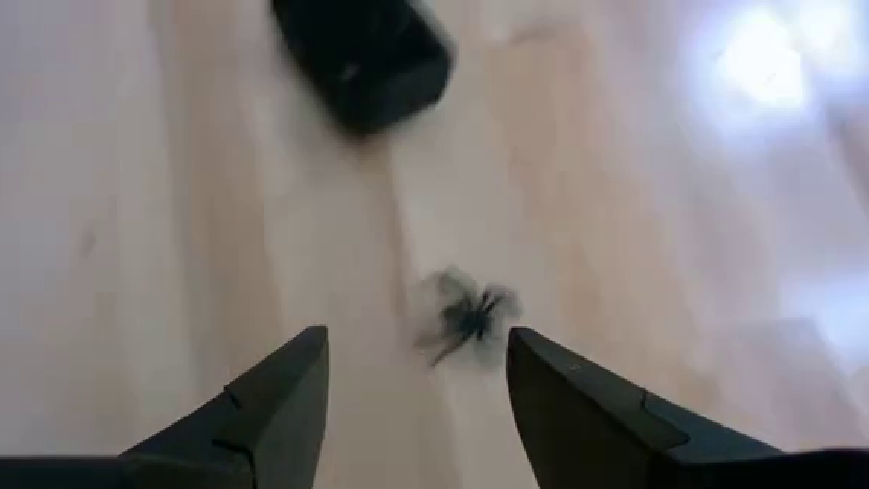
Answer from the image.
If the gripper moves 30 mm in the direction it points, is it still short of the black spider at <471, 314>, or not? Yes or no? yes
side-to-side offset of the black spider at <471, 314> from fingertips 0.7 in right.
